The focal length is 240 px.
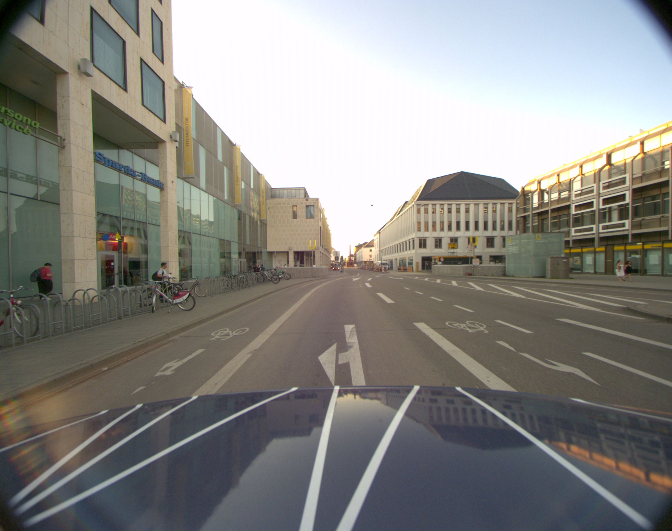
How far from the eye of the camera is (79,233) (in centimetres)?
951

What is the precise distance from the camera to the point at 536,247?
21.0m

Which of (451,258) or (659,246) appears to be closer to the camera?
(659,246)

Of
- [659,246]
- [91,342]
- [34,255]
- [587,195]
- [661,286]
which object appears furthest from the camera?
[587,195]

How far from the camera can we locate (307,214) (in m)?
44.5

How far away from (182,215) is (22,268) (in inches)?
449

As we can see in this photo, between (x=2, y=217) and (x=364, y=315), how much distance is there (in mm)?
15169

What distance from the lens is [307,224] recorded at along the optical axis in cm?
4420

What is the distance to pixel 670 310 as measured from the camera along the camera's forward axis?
6493 mm

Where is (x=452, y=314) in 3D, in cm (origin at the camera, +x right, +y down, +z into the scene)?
(343, 137, 704)

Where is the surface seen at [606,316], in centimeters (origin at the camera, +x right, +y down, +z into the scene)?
(700, 127, 613)

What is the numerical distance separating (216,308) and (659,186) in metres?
35.1

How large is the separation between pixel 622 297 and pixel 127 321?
1859 cm

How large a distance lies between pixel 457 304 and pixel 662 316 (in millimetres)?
4485

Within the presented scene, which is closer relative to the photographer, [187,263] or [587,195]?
[187,263]

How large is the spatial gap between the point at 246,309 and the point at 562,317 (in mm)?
9932

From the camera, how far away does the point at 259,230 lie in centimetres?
4440

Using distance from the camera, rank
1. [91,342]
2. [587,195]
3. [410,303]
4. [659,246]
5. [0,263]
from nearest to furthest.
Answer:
1. [91,342]
2. [410,303]
3. [0,263]
4. [659,246]
5. [587,195]

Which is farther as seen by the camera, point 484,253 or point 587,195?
point 484,253

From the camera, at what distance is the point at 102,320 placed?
24.4 ft

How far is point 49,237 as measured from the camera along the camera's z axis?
1121cm

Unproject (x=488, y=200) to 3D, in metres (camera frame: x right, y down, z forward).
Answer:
(27.90, -12.43, 43.61)

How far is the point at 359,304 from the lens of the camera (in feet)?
29.9
